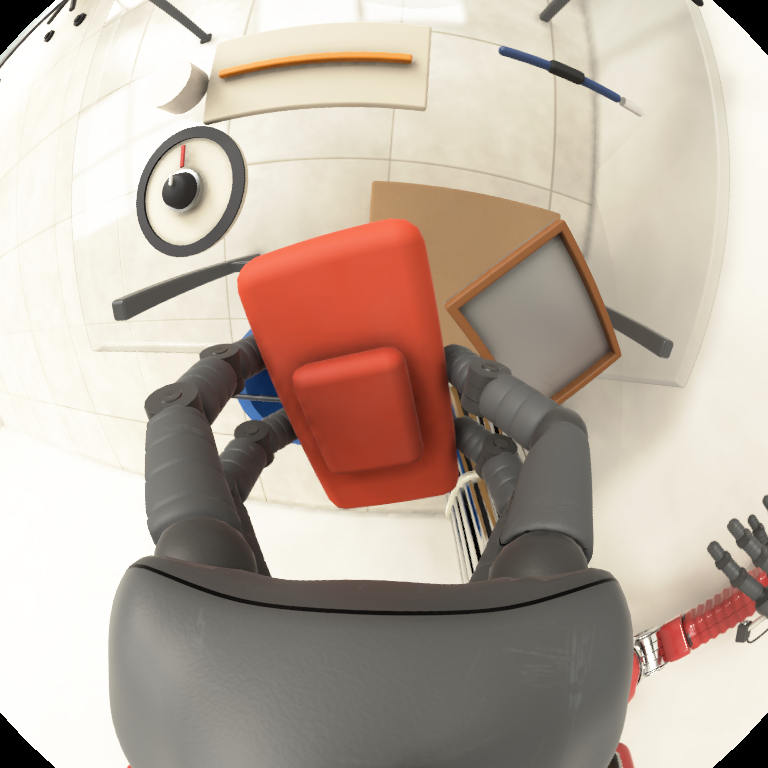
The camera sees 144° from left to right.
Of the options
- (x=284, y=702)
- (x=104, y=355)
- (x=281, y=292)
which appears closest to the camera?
(x=284, y=702)

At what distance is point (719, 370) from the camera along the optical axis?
403mm

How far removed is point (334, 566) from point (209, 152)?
5.218 feet

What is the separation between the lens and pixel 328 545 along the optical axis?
55.88 inches

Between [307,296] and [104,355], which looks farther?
[104,355]

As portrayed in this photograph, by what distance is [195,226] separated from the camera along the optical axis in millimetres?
284

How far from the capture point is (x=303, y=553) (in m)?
1.357

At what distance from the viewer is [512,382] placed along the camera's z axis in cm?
9.3

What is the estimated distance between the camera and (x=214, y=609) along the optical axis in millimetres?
25

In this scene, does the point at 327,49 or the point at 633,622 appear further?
the point at 633,622

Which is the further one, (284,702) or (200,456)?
(200,456)

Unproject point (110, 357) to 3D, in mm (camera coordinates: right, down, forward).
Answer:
(-1461, -142, 1160)

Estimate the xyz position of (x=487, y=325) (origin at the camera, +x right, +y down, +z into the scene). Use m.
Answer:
(0.125, -0.071, 0.350)

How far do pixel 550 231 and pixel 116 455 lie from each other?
2.494 metres

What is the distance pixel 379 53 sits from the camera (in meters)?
0.182

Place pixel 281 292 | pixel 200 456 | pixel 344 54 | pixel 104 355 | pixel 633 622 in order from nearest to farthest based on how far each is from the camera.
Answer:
pixel 200 456
pixel 281 292
pixel 344 54
pixel 633 622
pixel 104 355

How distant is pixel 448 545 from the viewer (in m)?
1.459

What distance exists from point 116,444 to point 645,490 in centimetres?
269.7

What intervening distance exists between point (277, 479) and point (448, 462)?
5.216 ft

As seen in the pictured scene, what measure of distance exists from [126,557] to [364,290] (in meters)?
1.971

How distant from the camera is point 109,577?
35.67 inches

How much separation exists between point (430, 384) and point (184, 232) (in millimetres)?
366

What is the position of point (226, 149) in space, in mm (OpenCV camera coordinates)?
(-178, -264, 239)
